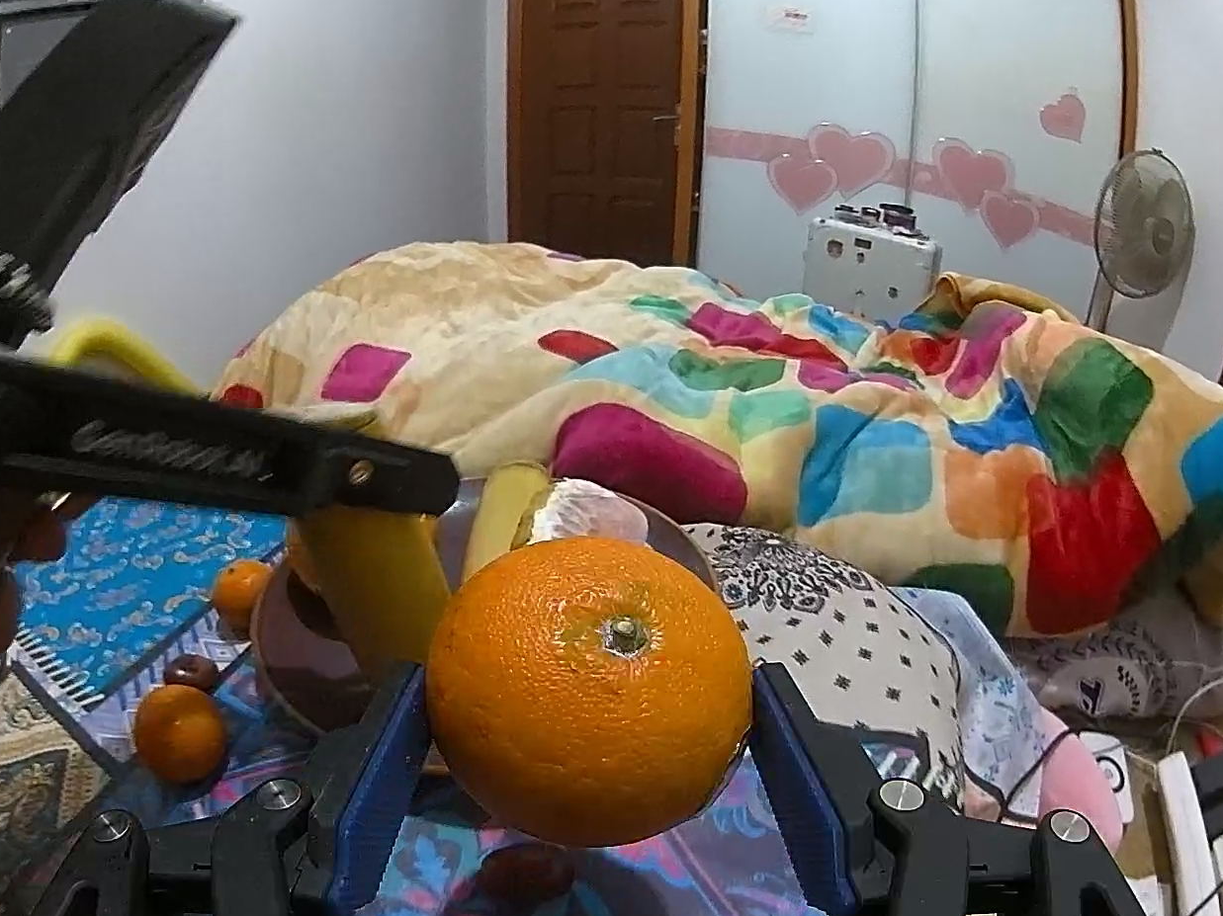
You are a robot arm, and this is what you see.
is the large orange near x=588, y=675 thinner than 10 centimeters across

yes

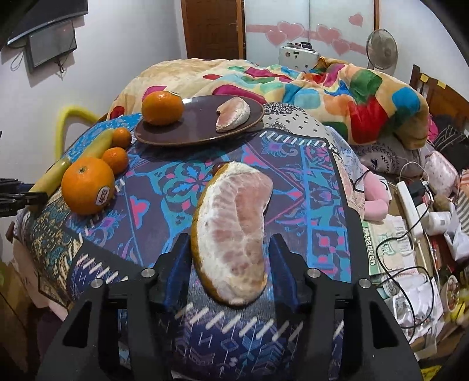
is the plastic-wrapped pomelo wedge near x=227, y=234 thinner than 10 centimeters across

yes

